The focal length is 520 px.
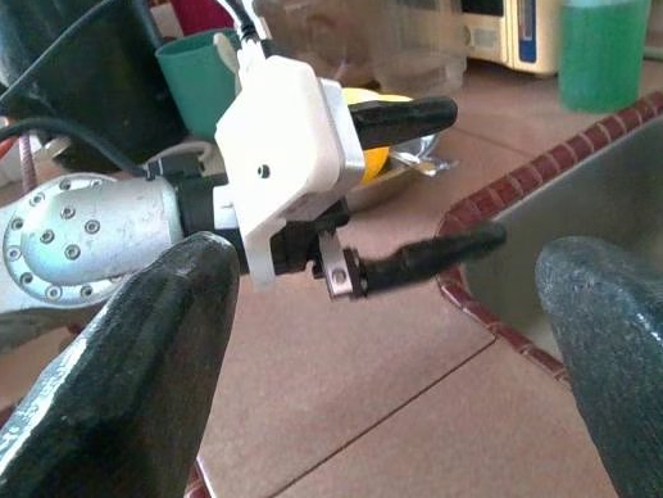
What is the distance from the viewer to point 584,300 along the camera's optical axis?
8.2 cm

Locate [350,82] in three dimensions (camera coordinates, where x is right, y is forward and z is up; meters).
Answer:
(0.020, 0.522, 0.172)

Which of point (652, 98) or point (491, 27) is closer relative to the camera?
point (652, 98)

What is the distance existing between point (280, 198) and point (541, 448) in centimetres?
13.7

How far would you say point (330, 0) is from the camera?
47.4 centimetres

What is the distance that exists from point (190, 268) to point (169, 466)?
0.093 feet

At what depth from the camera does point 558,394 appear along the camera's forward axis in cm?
21.3

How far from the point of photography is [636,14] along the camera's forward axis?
0.352 meters

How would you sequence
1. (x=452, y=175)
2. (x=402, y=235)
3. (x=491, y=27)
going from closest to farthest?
(x=402, y=235) < (x=452, y=175) < (x=491, y=27)

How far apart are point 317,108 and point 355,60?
36.9cm

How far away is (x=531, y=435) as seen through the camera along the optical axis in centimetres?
20.2

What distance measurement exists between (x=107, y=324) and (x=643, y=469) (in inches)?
2.92

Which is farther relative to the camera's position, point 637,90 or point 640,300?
point 637,90

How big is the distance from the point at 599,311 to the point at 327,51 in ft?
1.543

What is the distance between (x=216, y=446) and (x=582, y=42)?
36.8 centimetres

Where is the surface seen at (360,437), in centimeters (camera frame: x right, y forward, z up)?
(1.3, 22.3, -8.0)

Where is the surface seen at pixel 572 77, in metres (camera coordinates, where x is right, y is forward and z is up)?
(0.192, 0.394, 0.136)

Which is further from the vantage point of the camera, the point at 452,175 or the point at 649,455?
the point at 452,175

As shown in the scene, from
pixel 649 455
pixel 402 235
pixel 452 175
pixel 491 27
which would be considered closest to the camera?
pixel 649 455

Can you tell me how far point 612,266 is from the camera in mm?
79

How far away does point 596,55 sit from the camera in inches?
14.63

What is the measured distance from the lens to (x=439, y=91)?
0.484m

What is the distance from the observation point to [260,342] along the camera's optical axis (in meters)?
0.278
